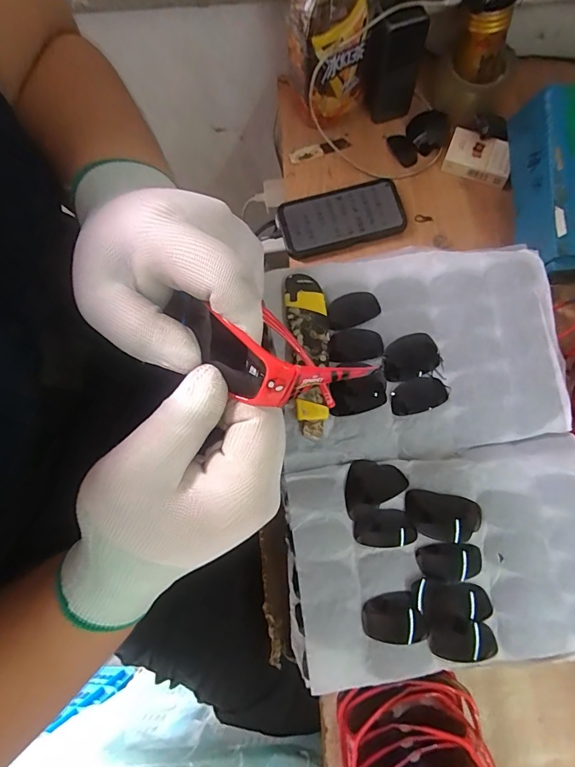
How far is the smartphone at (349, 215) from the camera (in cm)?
55.9
